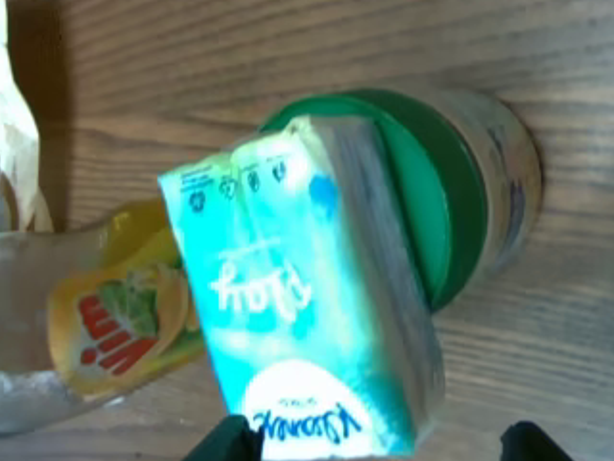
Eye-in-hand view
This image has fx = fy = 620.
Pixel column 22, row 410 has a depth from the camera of 0.188 meters.
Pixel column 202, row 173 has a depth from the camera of 0.145 meters.
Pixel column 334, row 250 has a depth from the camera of 0.128 meters.
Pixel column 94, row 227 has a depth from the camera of 0.220 meters.
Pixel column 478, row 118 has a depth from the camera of 0.174 meters.
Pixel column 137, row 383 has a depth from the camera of 0.220 meters.
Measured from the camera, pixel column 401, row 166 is 0.143 meters away.
